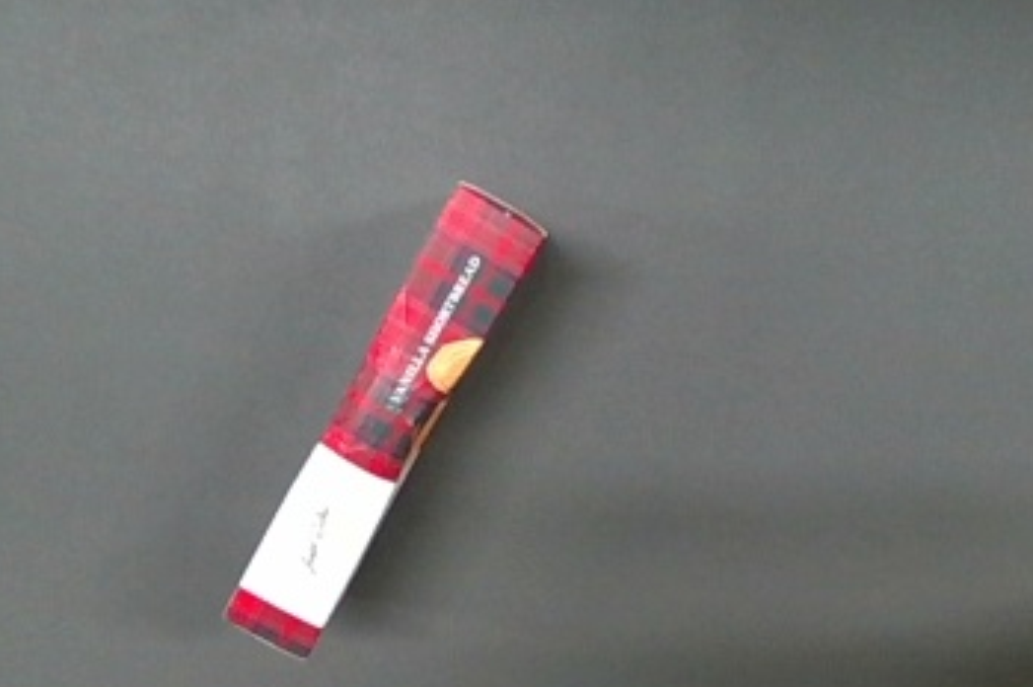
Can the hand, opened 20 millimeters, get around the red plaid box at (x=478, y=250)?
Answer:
No
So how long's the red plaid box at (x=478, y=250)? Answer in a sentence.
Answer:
The actual length of the red plaid box at (x=478, y=250) is close to 217 millimeters.
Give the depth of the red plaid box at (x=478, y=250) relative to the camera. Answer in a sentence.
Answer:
From the lens, the red plaid box at (x=478, y=250) is about 446 millimeters away.
